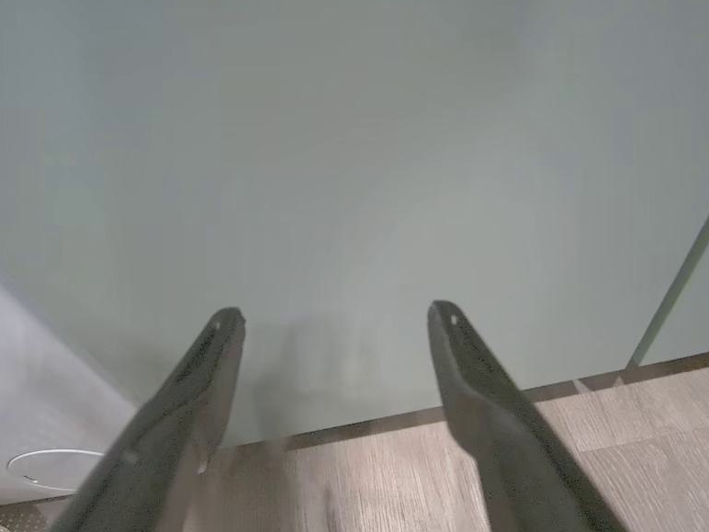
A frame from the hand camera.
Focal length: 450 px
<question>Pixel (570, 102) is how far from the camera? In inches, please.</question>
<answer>About 8.3 in.</answer>
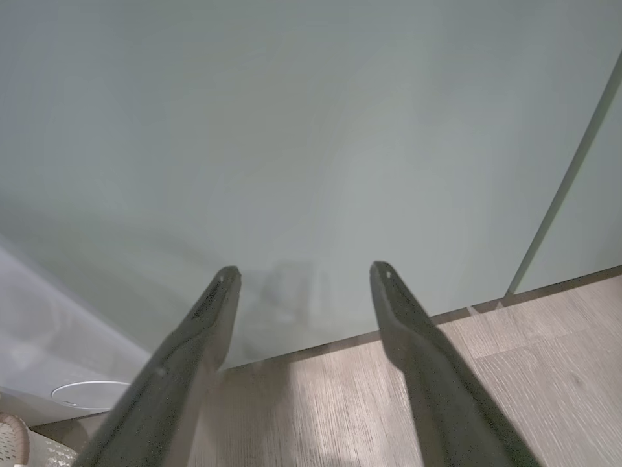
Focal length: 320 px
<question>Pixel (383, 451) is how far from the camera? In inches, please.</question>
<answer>About 15.1 in.</answer>
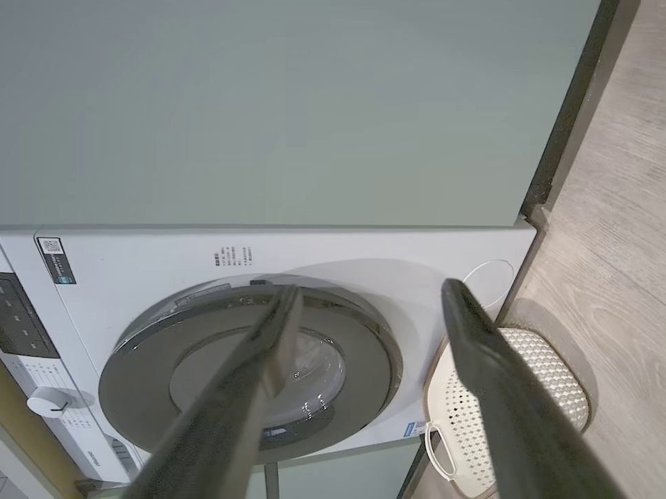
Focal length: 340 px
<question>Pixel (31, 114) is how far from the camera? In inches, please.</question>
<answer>About 13.1 in.</answer>
